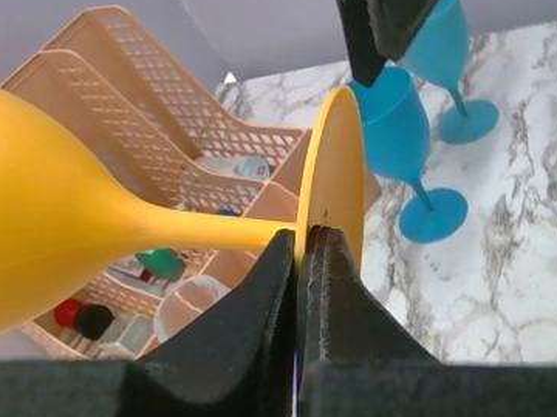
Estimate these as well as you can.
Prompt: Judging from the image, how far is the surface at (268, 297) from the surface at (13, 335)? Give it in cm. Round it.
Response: 79 centimeters

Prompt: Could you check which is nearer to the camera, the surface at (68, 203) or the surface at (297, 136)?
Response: the surface at (68, 203)

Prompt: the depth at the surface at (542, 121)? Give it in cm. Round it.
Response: 70 centimeters

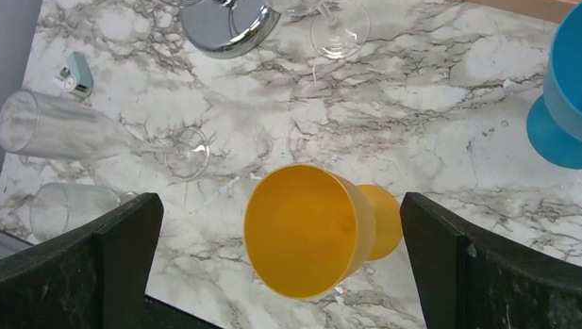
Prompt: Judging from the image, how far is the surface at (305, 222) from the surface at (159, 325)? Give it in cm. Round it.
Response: 29 centimeters

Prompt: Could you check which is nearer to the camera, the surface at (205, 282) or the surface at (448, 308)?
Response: the surface at (448, 308)

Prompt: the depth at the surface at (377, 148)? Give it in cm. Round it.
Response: 41 centimeters

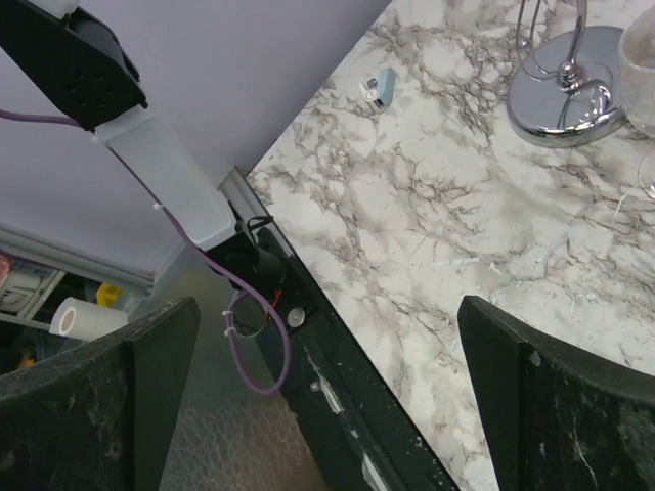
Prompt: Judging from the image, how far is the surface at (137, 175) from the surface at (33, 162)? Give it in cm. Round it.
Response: 37 centimeters

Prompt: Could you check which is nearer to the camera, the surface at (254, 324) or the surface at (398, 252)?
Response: the surface at (398, 252)

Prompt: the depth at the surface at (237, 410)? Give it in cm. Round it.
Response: 63 centimeters

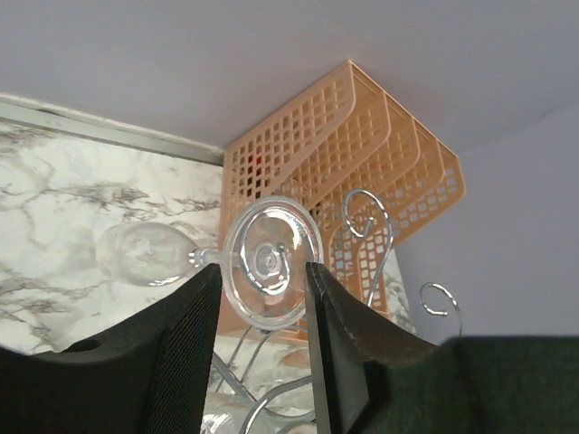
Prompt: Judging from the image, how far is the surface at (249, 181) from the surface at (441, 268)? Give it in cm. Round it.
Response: 60 centimeters

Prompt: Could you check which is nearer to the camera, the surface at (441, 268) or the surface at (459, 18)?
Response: the surface at (459, 18)

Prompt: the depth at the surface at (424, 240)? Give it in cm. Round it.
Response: 101 centimeters

